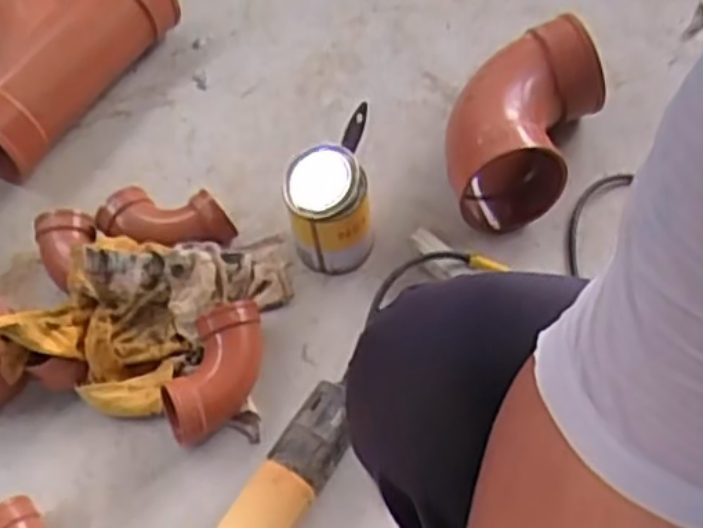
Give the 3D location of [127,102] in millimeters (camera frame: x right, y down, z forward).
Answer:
(-270, -194, 1009)

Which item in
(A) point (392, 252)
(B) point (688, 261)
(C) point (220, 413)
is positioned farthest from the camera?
(A) point (392, 252)

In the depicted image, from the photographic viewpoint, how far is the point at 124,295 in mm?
819

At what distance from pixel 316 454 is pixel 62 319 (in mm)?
289

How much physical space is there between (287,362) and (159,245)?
17.6cm

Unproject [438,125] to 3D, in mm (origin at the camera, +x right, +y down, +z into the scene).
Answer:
(98, -157, 934)

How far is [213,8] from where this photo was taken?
1033 millimetres

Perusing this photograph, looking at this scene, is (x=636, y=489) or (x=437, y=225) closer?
(x=636, y=489)

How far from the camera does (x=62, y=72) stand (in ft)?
3.10

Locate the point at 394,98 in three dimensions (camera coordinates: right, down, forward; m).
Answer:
(0.049, -0.190, 0.955)

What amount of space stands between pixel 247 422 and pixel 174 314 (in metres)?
0.14

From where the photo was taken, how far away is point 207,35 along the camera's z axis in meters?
1.02

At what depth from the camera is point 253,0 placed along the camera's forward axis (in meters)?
1.02

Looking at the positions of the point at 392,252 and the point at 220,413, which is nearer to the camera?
the point at 220,413

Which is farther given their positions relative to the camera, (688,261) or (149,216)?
(149,216)

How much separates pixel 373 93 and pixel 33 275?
1.405 ft

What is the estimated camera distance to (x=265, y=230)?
0.89 m

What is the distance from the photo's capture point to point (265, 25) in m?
1.02

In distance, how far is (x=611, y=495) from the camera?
0.25 m

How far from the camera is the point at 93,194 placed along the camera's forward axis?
0.95m

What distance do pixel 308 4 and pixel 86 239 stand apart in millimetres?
404

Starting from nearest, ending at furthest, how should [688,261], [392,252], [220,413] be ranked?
[688,261] → [220,413] → [392,252]

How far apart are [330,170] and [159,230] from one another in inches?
7.90
